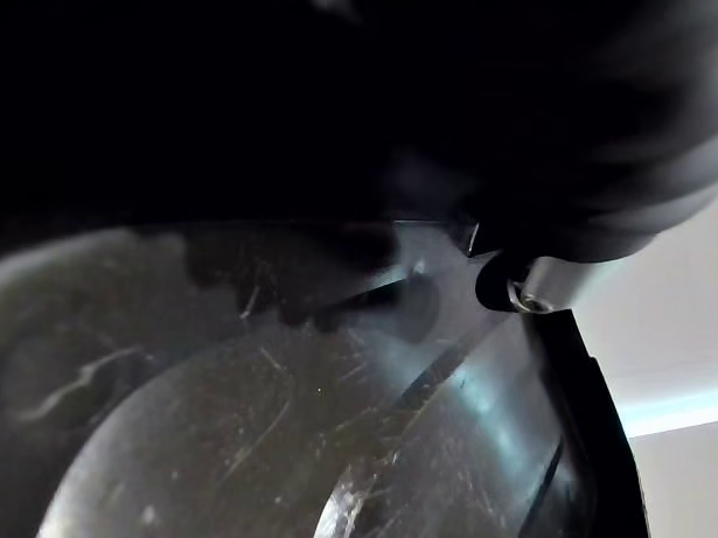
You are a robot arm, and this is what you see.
(1) Give me the range from the camera to pixel (49, 497). In cm, please. Leave out the unit.
Solution: 6.2
(2) When you look at this photo, can you tell me which of the two, pixel (460, 353) or pixel (666, 126), is positioned farther away from the camera that took it?
Solution: pixel (460, 353)
(3) Which is the more distant of pixel (228, 438) and pixel (347, 353)?
Solution: pixel (347, 353)
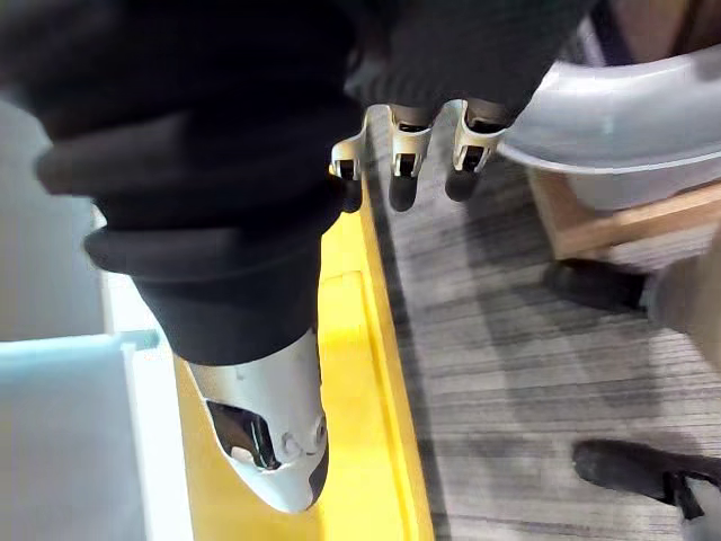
(4) Give me the range from the camera to pixel (68, 346). In cm, please. Leave out the unit.
Solution: 79.5
(5) Which is the more distant of pixel (550, 434) and pixel (368, 331)?
Solution: pixel (550, 434)
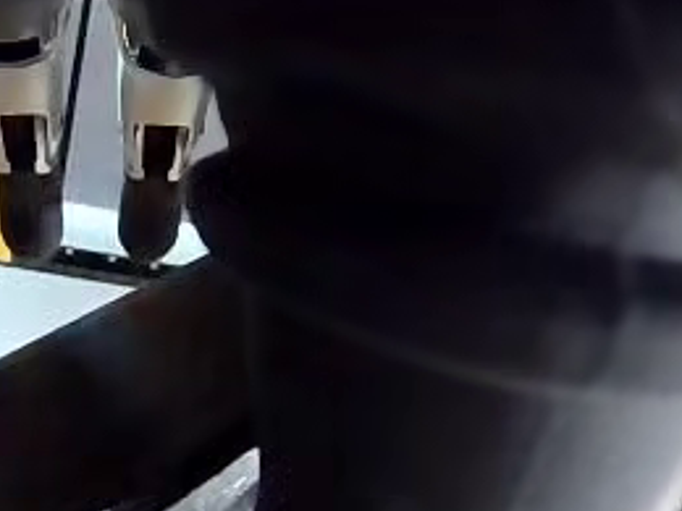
(6) Give me the range from the camera to pixel (449, 431). In cm, please. Leave out the unit.
Solution: 6.7
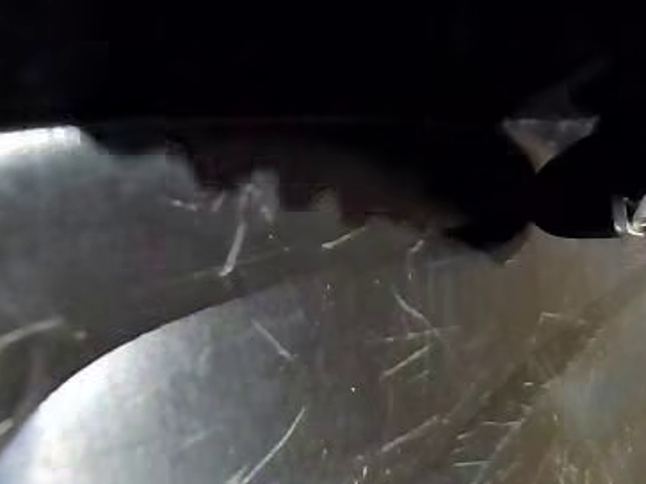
(7) Give me the range from the camera to pixel (589, 312). In cm, please. Leave out the unit.
Solution: 12.4
